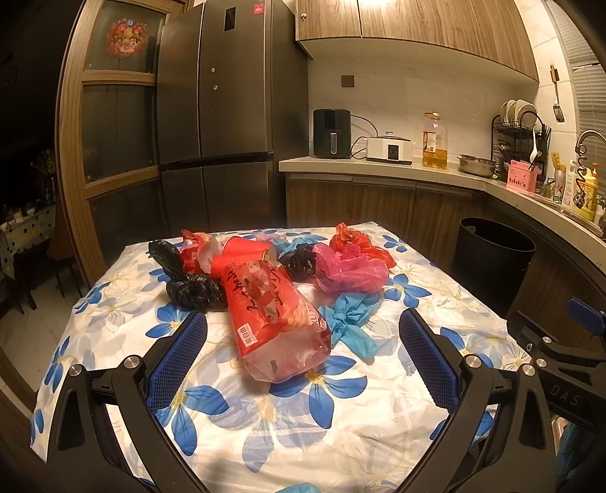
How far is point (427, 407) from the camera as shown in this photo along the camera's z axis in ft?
0.610

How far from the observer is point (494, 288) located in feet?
1.273

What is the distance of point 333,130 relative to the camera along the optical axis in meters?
1.213

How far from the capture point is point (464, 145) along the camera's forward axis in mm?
1189

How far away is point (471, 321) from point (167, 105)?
58.79 inches

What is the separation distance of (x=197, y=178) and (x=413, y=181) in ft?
3.419

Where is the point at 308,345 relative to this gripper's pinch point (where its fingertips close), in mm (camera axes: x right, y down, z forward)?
(8, 62, 89)

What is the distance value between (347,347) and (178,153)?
122.3cm

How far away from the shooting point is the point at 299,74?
3.722ft

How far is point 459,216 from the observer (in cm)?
91.4

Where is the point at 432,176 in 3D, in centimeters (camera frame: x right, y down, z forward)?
(57.4, -31.6, 87.7)

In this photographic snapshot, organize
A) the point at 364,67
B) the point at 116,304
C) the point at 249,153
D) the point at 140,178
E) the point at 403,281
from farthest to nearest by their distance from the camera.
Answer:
the point at 364,67 → the point at 140,178 → the point at 249,153 → the point at 403,281 → the point at 116,304

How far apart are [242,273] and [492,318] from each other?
1.297 ft

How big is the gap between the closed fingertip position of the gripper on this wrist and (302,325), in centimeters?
8.9

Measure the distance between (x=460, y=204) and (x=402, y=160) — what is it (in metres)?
0.400

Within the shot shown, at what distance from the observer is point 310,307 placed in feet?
0.753

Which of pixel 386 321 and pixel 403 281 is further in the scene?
pixel 403 281

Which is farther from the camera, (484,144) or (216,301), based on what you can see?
(484,144)

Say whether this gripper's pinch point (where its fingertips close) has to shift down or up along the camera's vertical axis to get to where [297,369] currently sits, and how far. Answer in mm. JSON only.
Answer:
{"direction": "down", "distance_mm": 84}

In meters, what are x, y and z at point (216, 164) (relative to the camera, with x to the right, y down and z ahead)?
(-0.408, -0.402, 1.017)

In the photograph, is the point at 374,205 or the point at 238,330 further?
the point at 374,205

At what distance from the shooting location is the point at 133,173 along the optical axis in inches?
39.44

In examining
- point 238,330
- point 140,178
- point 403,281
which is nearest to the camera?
point 238,330

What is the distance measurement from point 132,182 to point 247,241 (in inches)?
42.50

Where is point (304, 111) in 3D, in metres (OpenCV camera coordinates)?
(0.020, -0.881, 1.327)

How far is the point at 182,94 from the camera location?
898 mm

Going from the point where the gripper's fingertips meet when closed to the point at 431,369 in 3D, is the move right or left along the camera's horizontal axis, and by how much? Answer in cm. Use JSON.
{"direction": "right", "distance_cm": 5.1}
